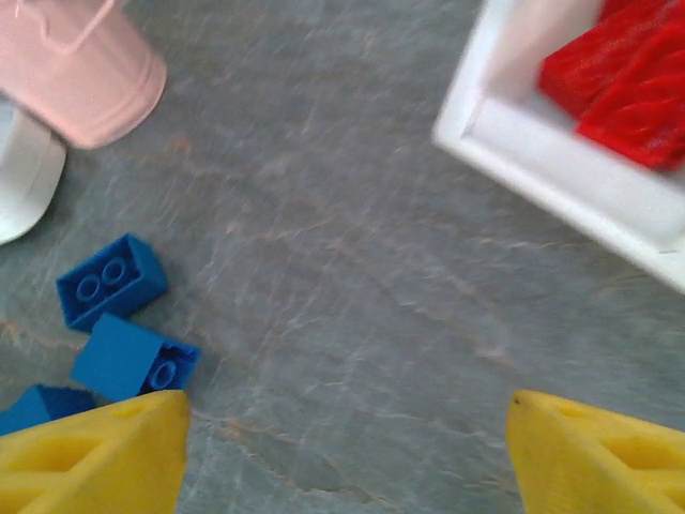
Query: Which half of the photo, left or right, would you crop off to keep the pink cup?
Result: right
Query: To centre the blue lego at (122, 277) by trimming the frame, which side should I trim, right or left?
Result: right
